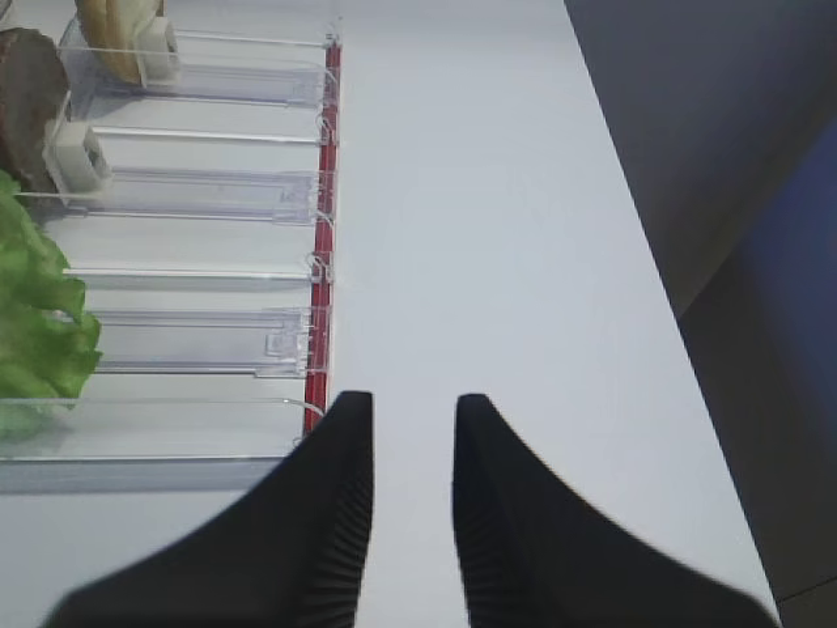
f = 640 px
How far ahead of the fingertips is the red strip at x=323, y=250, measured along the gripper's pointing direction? 0.252 m more.
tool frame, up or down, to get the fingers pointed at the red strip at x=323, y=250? Shift down.
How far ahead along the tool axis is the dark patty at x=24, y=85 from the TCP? It's 0.224 m.
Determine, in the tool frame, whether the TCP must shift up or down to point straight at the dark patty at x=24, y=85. Move the gripper up.
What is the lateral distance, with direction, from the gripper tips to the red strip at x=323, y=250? Approximately 0.056 m left.
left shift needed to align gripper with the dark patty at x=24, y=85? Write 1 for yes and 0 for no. 1
